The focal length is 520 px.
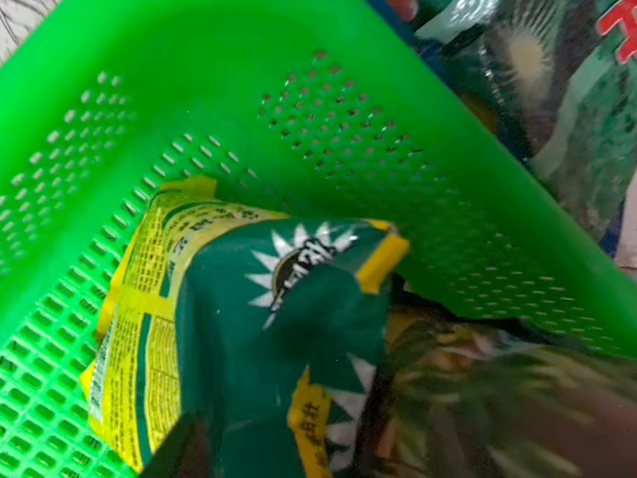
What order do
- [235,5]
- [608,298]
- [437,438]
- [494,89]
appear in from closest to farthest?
[437,438]
[235,5]
[494,89]
[608,298]

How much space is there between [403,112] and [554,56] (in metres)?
0.083

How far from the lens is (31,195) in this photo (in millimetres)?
170

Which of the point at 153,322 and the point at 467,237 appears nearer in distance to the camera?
the point at 153,322

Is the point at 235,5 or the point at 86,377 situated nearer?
the point at 235,5

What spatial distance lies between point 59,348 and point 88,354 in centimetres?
1.2

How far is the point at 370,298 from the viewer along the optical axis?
0.146 meters

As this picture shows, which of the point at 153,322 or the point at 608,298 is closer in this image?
the point at 153,322

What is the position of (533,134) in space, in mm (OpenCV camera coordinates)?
(87, -40, 206)

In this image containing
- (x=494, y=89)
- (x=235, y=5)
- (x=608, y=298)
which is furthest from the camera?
(x=608, y=298)

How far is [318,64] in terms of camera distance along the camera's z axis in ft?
0.612

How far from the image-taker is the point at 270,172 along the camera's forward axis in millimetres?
257

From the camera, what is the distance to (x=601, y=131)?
23.3 centimetres

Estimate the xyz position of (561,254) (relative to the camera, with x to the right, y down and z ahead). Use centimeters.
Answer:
(9.8, 0.4, 21.3)

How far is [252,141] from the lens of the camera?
0.819ft

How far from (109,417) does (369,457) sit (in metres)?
0.101

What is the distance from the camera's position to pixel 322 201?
0.878 ft

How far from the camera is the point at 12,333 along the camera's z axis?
0.738 feet

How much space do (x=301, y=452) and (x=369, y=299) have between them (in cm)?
3.9

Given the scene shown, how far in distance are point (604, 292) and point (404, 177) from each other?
0.094 metres

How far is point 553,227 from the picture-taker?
0.205 meters

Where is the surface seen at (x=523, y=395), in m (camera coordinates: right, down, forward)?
(0.050, 0.034, 0.135)

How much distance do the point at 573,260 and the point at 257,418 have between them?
14.4 centimetres
